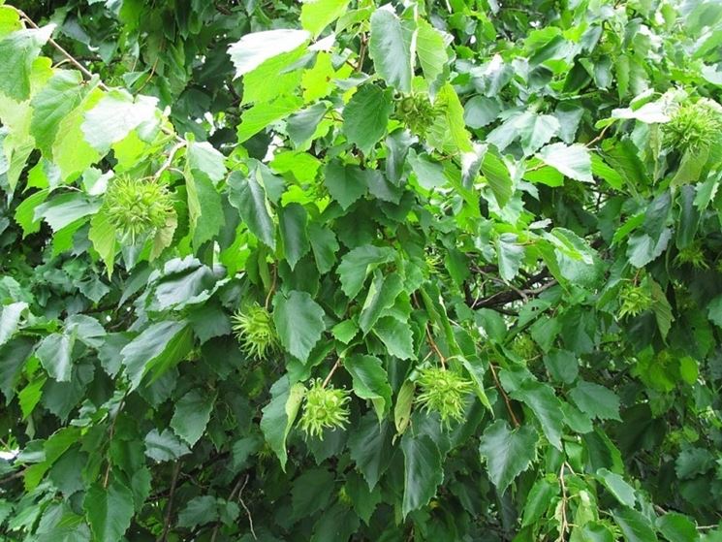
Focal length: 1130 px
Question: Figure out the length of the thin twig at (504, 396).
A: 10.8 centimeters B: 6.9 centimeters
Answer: B

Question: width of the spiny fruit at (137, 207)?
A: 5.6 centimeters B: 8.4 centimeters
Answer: A

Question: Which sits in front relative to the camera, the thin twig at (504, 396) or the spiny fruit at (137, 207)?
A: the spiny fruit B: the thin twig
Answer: A

